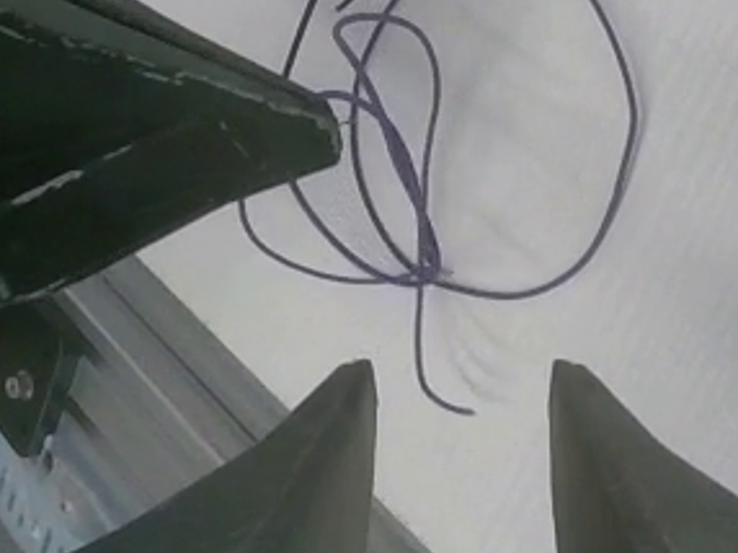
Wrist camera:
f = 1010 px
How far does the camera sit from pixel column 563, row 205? 0.277 metres
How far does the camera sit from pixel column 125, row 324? 0.424 metres
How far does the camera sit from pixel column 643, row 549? 0.079 metres
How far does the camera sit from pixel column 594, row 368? 0.274 metres
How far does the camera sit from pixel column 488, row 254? 0.296 metres
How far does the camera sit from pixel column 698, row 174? 0.250 metres
